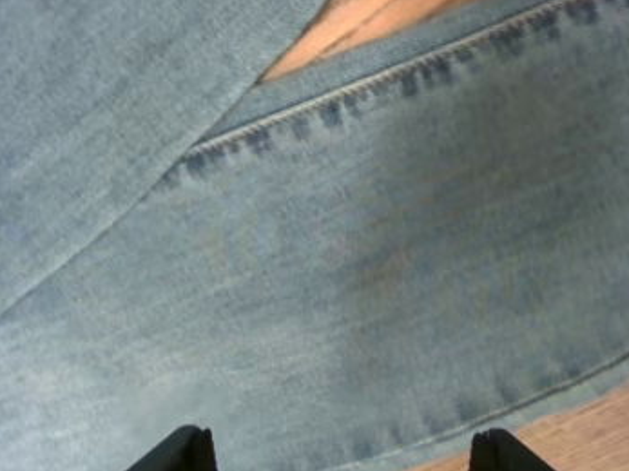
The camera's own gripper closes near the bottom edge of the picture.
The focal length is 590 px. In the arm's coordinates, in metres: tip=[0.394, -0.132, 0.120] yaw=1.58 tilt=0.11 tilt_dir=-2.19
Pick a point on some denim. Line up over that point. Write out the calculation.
Denim: pixel (580, 185)
Spot straight below the gripper: (373, 218)
Offset right in the picture ≈ 0.070 m
Offset up in the picture ≈ 0.015 m
Picture right, in the arm's axes = (cos(yaw), sin(yaw)) = (cos(1.58), sin(1.58)) = (-0.009, 1.000)
Picture up, in the arm's axes = (-sin(yaw), cos(yaw)) = (-1.000, -0.009)
Move = offset right × picture right + offset up × picture up = 0.070 × (-0.009, 1.000) + 0.015 × (-1.000, -0.009) = (-0.016, 0.070) m
Goal = tip + move = (0.394, -0.132) + (-0.016, 0.070) = (0.378, -0.062) m
Distance to move = √((-0.016)² + 0.070²) = 0.072 m
Lined up already (within 0.02 m)? 0.072 ≥ 0.02, so no
